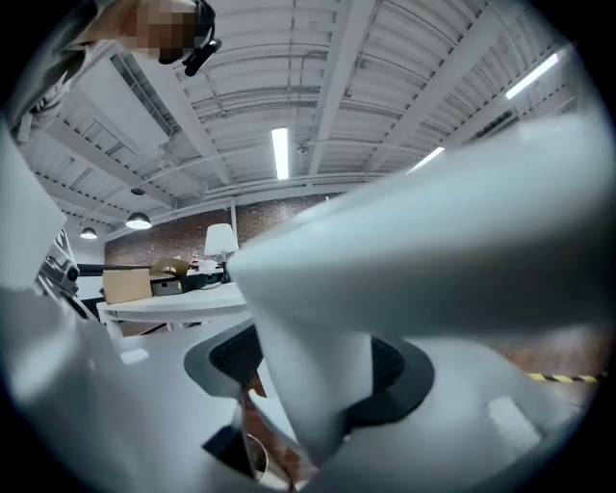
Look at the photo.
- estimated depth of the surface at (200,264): 1.164 m.
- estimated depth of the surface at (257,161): 2.805 m.
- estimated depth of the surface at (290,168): 3.244 m.
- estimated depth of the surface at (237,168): 2.856 m.
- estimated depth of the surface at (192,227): 3.174 m.
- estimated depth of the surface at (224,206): 3.276 m.
